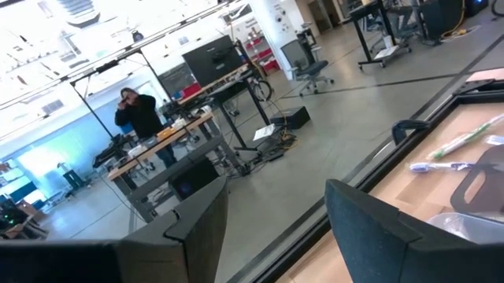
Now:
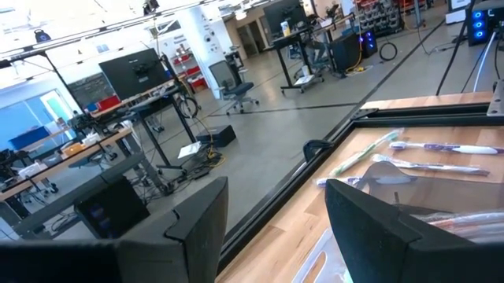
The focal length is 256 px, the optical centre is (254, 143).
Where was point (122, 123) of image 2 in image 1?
[203, 109]
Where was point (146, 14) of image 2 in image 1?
[219, 2]
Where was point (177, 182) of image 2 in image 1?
[253, 163]
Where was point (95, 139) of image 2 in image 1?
[182, 124]
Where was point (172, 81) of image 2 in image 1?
[245, 65]
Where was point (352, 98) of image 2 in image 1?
[449, 69]
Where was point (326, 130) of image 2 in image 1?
[413, 108]
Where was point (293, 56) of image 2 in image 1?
[369, 27]
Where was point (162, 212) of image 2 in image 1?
[240, 191]
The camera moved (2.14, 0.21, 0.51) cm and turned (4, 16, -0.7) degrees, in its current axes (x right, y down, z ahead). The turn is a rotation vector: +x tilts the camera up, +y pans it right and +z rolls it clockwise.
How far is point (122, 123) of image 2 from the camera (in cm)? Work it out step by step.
Match in image 1: (203, 109)
Lens distortion: small
Corrected for the turn = (203, 109) rotated by (-4, -16, 0.7) degrees = (123, 123)
Parallax in x = 123 − 122 = 1 px, too small to triangulate
Depth ≈ 294.8 cm
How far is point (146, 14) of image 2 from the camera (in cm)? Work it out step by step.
Match in image 1: (219, 2)
Lens distortion: small
Corrected for the turn = (219, 2) rotated by (-4, -16, 0.7) degrees = (146, 14)
Parallax in x = 146 − 146 = 0 px, too small to triangulate
Depth ≈ 476.9 cm
